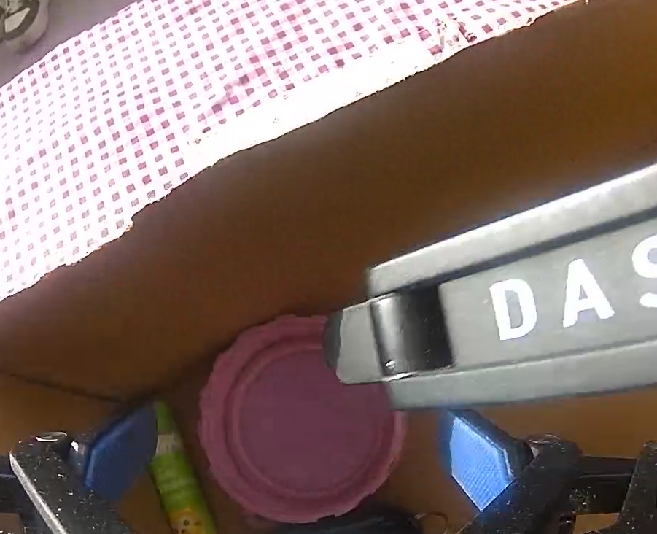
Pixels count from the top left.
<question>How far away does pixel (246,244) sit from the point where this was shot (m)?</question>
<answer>0.136 m from the camera.</answer>
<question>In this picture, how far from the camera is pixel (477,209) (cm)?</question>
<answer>Around 17.8 cm.</answer>
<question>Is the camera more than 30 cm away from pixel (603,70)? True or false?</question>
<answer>False.</answer>
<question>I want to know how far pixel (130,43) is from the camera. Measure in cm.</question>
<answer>The camera is 27.5 cm from pixel (130,43).</answer>
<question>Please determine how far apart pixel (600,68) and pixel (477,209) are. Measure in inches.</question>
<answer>Estimated: 2.5 in.</answer>
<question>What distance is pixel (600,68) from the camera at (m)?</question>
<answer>Its depth is about 0.131 m.</answer>
